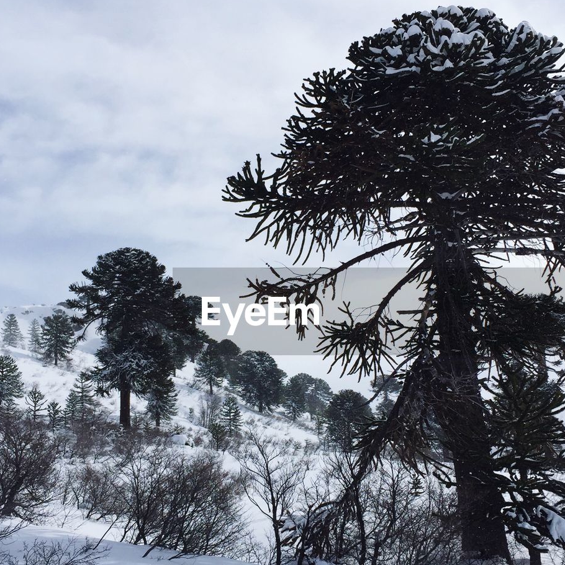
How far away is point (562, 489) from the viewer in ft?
22.5

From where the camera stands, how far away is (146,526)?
838cm

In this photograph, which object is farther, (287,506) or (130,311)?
(130,311)

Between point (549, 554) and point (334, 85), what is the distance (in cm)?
1055

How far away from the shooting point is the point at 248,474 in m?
12.7

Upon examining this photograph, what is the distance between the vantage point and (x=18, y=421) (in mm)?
19580

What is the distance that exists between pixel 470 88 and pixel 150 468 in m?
10.4

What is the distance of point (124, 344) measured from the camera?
2314 centimetres

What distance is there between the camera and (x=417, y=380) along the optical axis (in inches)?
292

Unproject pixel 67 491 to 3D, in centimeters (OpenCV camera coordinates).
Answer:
(-610, 595, 1270)

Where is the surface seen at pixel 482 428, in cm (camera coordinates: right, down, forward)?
(332, 242, 733)

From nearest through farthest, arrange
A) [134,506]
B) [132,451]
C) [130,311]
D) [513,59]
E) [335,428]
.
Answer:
[513,59] < [134,506] < [132,451] < [130,311] < [335,428]

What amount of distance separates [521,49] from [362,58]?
2.56 meters

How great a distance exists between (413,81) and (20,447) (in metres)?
9.67

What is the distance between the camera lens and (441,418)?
7.12 metres

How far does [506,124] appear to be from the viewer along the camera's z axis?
7.67 metres

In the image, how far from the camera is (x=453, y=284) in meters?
8.21

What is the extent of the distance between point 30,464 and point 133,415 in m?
24.5

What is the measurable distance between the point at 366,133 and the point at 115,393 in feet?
132

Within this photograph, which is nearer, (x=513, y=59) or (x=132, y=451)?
(x=513, y=59)

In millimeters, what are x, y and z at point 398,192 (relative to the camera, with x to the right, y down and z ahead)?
(1984, -1523, 7859)

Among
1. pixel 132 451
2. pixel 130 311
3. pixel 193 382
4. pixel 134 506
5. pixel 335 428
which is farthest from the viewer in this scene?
pixel 193 382

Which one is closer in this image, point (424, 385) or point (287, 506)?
point (424, 385)
